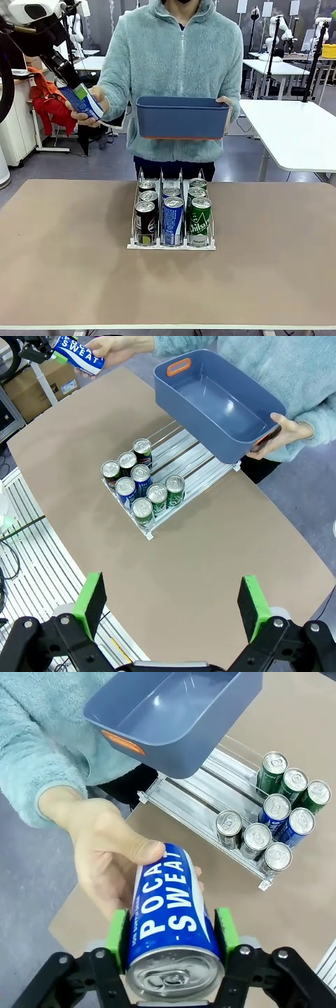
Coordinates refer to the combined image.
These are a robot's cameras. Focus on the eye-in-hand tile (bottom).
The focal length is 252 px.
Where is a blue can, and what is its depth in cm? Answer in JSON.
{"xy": [166, 899], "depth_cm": 13.4}
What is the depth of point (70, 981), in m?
0.090
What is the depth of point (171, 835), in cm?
60.3
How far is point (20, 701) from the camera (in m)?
0.356
